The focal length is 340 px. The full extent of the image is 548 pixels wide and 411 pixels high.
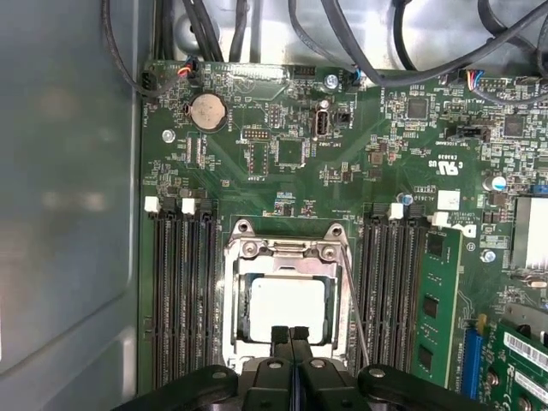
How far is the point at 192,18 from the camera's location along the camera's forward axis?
20.3 centimetres

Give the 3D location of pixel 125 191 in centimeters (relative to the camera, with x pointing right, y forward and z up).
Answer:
(-8.2, 19.0, 1.0)

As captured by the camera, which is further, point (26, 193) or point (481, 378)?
point (481, 378)

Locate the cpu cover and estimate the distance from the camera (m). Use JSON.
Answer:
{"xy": [287, 250], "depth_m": 0.199}

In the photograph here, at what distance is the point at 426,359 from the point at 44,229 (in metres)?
0.198

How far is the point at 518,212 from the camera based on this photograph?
0.653 feet

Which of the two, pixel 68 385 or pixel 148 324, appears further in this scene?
pixel 148 324

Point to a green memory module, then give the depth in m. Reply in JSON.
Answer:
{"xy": [437, 300], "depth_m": 0.183}

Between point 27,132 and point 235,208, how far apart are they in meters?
0.112

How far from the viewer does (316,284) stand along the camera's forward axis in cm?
19.7

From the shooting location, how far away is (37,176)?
0.384ft

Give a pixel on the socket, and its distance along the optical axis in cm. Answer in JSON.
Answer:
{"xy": [288, 310], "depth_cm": 19.8}

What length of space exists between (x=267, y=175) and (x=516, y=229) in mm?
152

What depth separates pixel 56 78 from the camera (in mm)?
125

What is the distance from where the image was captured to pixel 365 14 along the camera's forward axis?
20.9 cm

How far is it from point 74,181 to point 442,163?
194mm

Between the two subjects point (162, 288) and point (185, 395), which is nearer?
point (185, 395)

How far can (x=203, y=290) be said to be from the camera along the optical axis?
205 mm

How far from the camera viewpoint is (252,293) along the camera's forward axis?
0.650 ft

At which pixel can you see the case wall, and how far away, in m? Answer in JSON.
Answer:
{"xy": [68, 189], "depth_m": 0.137}

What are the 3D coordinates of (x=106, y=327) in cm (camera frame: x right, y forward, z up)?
(-8.5, 17.3, -6.1)
